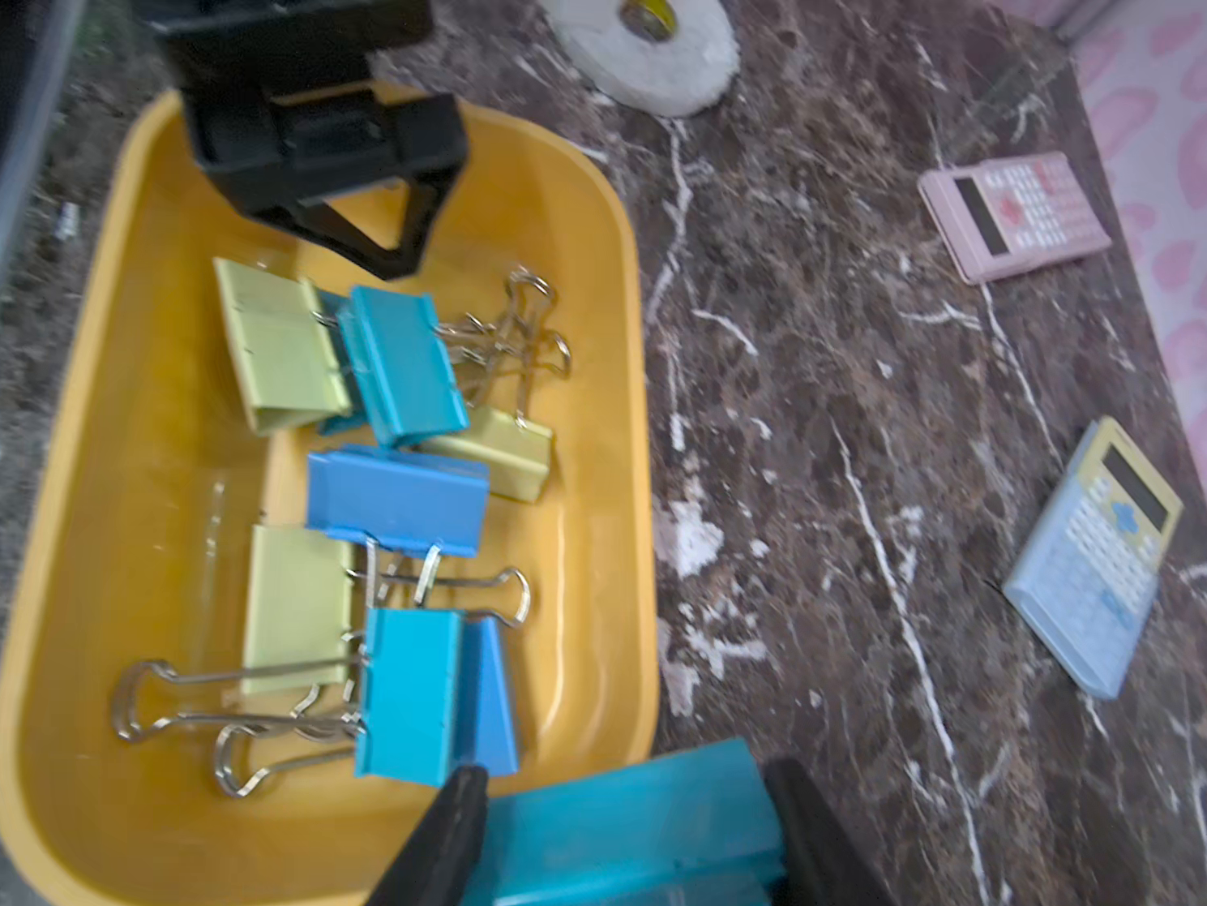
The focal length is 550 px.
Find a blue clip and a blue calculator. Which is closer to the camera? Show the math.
Blue clip: pixel (406, 501), depth: about 18.6 cm
Blue calculator: pixel (1087, 569), depth: about 32.0 cm
Depths: 18.6 < 32.0
Closer: blue clip
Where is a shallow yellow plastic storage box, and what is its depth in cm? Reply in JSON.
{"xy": [169, 863], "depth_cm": 14.4}
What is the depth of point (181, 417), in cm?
18.5
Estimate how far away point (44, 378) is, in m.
0.20
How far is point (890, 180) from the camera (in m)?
0.38
